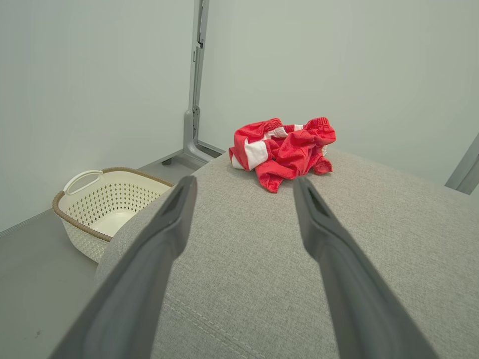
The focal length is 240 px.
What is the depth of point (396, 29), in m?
0.665
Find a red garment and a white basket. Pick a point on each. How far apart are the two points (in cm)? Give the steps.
Red garment: at (280, 150), depth ≈ 38.3 cm
White basket: at (94, 208), depth ≈ 68.7 cm
Difference across the image ≈ 49.6 cm
Depth difference = 68.7 - 38.3 = 30.4 cm
Straight-line distance = sqrt(difference across the image^2 + depth difference^2) = sqrt(49.6^2 + 30.4^2) = 58.2 cm
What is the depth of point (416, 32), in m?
0.645
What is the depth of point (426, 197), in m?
0.415
